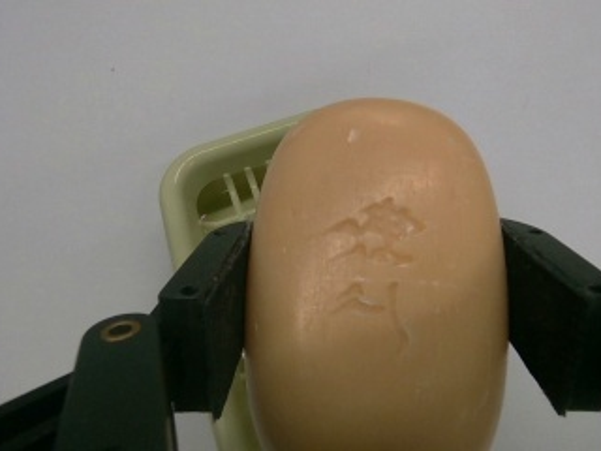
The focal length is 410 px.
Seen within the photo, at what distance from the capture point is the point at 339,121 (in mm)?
87

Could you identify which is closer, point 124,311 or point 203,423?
point 203,423

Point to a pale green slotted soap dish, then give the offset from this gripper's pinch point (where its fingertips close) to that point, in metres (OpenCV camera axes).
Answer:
(213, 185), offset (-0.052, -0.023, 0.051)

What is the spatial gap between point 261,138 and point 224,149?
1.5 centimetres

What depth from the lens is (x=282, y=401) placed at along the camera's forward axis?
7.3 cm

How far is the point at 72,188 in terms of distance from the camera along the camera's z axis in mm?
192

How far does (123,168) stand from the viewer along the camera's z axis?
0.195 meters

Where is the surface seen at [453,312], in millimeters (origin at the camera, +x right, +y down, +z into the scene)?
(28, 16, 72)

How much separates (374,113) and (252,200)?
9.0 cm

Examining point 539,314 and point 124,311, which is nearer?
point 539,314

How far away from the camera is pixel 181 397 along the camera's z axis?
7.1cm

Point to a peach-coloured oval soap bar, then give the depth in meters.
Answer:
[378, 282], 0.073 meters

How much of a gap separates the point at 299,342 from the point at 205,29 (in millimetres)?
209

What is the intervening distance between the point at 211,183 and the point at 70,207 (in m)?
0.072

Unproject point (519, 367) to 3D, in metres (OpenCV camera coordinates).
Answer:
(0.081, 0.052, 0.144)

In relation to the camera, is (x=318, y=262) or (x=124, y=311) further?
(x=124, y=311)

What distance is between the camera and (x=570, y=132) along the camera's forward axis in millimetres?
183

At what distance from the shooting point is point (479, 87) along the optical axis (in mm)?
198

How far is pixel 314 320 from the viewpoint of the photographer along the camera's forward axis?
0.072 m
